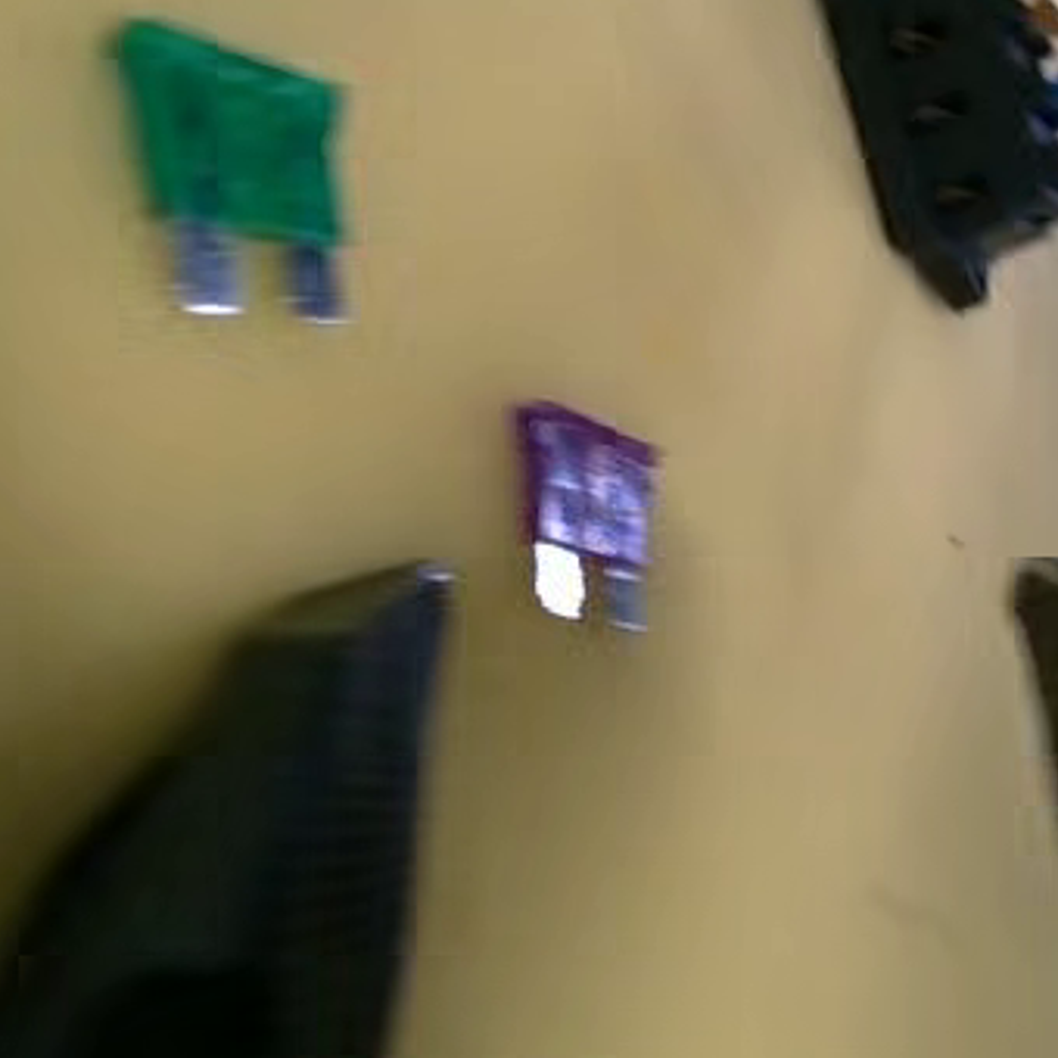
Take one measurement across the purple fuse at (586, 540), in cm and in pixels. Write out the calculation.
True size ≈ 2.1 cm
Endpoints: (586, 418), (586, 620)
Size in pixels = 620 - 418 = 202 px
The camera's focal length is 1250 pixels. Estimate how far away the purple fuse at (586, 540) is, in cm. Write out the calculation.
Depth = focal length · true size / size in pixels = 1250 · 2.1 / 202 = 13.0 cm
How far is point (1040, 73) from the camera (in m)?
0.241
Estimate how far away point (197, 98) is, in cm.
9.4
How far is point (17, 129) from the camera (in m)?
0.083
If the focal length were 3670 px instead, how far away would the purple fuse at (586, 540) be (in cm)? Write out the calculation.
Depth = focal length · true size / size in pixels = 3670 · 2.1 / 202 = 38.2 cm
